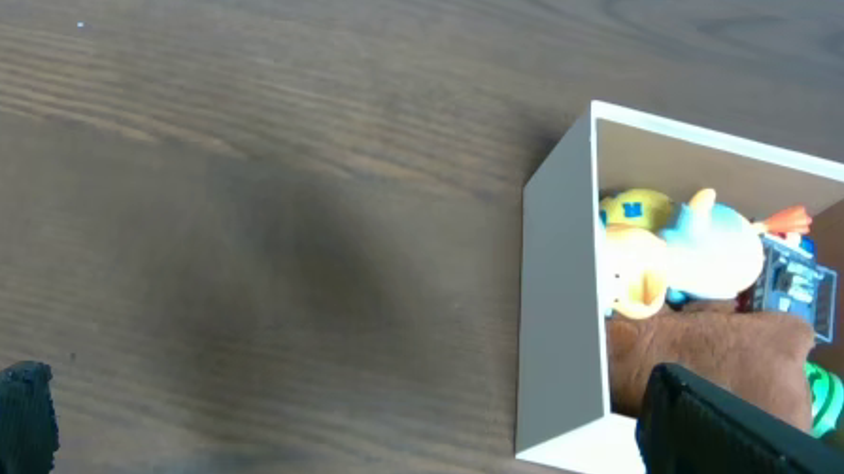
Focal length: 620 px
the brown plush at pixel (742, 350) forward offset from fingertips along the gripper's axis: 0.16 m.
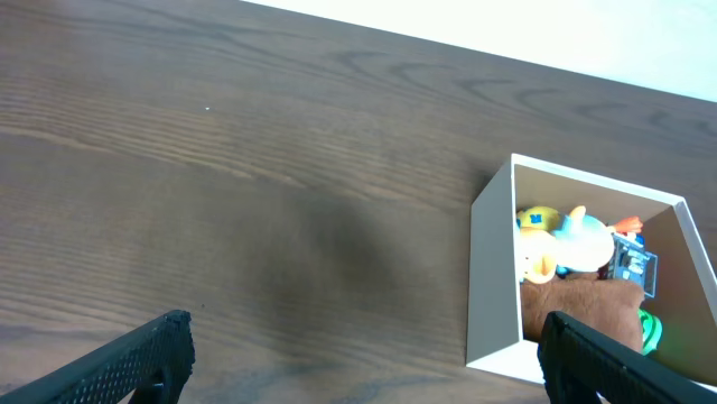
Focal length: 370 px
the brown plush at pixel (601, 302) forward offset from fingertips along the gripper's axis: 0.16 m.
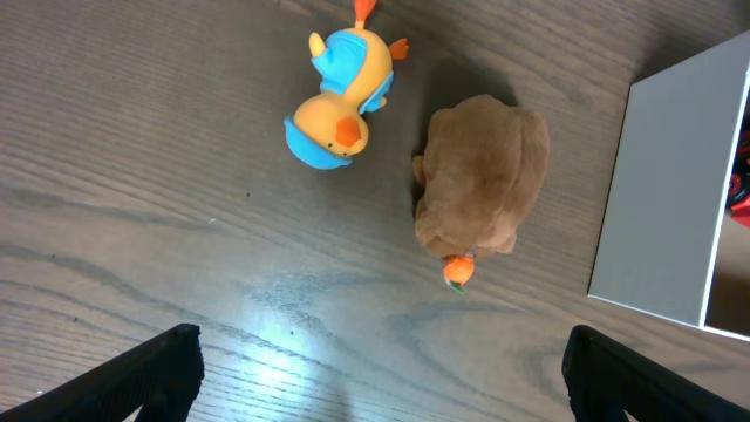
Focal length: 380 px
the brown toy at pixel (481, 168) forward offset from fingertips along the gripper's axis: 0.14 m.
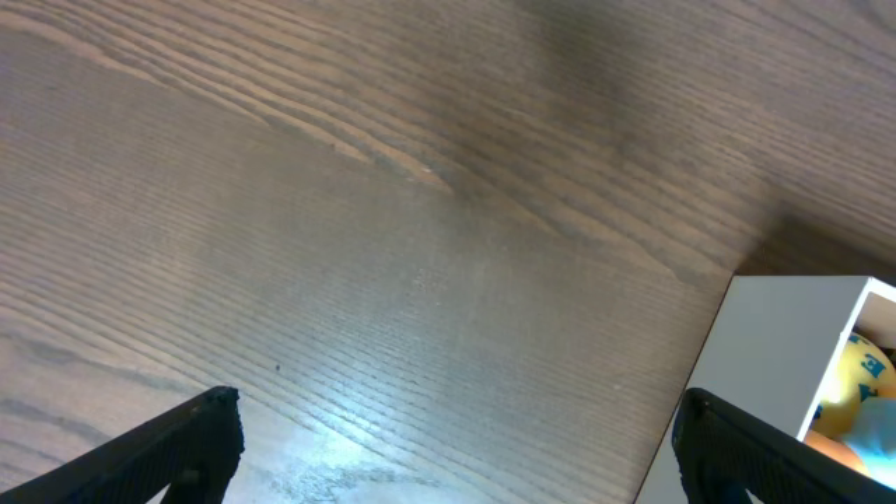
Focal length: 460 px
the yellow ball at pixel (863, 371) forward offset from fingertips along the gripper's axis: 0.12 m.
